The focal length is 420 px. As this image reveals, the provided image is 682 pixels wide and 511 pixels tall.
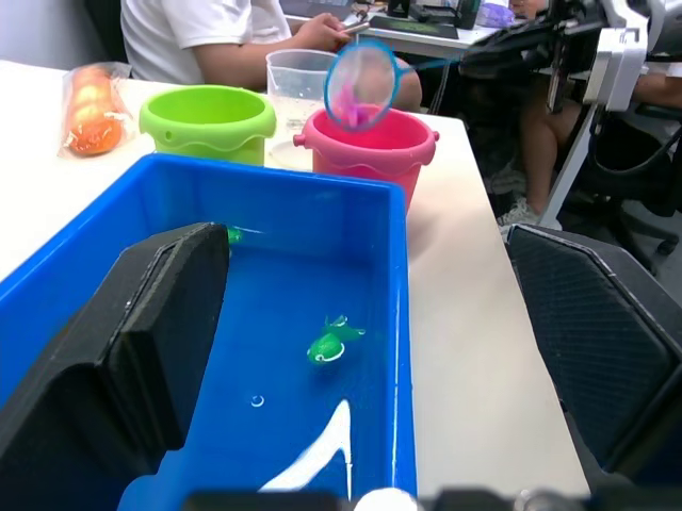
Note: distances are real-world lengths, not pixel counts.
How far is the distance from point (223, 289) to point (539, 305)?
6.8 centimetres

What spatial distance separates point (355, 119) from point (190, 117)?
0.159 metres

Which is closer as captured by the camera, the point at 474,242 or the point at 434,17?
the point at 474,242

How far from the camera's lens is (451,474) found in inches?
8.26

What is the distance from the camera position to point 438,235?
397 mm

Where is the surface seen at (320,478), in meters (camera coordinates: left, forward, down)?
(0.009, 0.193, 0.105)

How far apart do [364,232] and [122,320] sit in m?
0.254

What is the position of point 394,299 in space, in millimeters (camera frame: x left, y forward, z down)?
(-27, 205, 23)

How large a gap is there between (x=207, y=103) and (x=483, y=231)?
0.294 m

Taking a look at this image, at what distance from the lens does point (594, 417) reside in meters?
0.069

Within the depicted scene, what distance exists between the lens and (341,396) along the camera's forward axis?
0.227 metres

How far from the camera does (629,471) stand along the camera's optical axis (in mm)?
63

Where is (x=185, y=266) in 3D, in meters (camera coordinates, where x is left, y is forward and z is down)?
(0.026, 0.069, 0.002)

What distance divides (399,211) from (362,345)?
88mm

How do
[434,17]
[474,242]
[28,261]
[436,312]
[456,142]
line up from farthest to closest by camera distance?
[434,17]
[456,142]
[474,242]
[436,312]
[28,261]

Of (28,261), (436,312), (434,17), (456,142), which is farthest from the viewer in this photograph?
(434,17)

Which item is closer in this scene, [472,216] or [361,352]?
[361,352]

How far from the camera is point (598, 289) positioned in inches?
2.64

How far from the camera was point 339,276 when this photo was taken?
0.309 metres

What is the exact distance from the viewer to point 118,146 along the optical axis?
18.74 inches

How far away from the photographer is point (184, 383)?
6.9cm

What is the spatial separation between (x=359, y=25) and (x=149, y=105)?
0.844m

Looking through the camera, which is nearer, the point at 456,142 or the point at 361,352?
the point at 361,352
